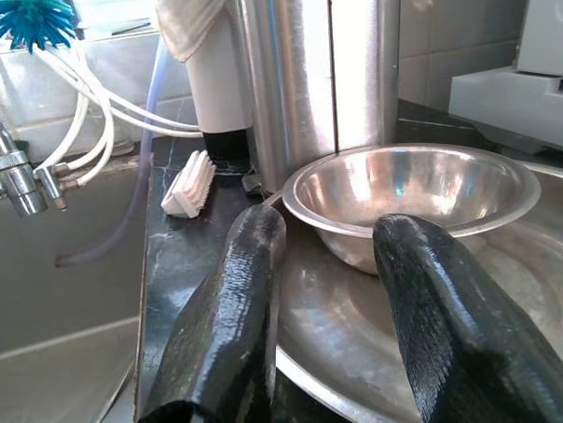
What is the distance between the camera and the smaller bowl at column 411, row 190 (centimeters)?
~22.7 centimeters
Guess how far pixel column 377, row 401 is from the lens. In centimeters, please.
~13.7 centimeters
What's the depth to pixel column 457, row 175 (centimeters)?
~21.3 centimeters
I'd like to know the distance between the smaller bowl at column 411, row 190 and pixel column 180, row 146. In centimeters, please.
~28.3 centimeters
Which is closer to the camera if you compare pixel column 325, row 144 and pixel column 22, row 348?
pixel column 325, row 144
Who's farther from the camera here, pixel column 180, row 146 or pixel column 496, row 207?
pixel column 180, row 146
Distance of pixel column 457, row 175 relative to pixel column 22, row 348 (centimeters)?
~55.1 centimeters
